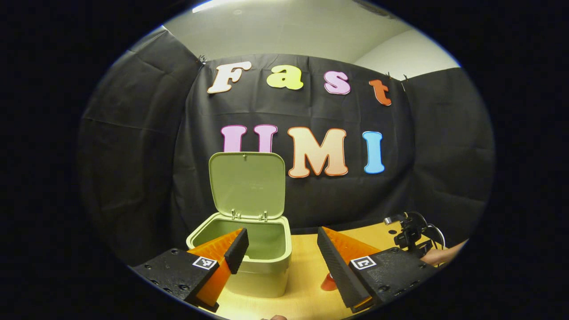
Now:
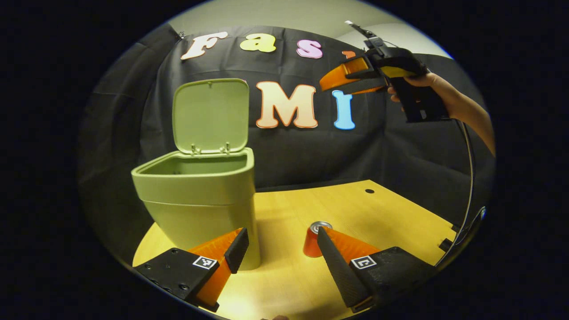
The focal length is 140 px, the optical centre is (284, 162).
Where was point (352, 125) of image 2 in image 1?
[381, 168]
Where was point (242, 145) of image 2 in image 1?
[279, 214]
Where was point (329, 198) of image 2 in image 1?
hidden
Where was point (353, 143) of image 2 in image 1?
[381, 185]
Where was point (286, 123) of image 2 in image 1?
[317, 172]
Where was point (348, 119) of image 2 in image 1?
[378, 162]
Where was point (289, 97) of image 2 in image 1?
[320, 144]
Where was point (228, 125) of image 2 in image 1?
[265, 197]
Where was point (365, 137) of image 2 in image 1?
[394, 177]
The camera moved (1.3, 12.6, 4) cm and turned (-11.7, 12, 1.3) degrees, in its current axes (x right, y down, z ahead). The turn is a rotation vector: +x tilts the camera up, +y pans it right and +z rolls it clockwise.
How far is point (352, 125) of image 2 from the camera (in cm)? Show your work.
Same point in image 1: (381, 168)
Lens distortion: too large to triangulate
Depth by eye ≈ 76.9 cm
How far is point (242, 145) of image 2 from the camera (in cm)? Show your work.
Same point in image 1: (279, 214)
Lens distortion: too large to triangulate
Depth by eye ≈ 31.4 cm
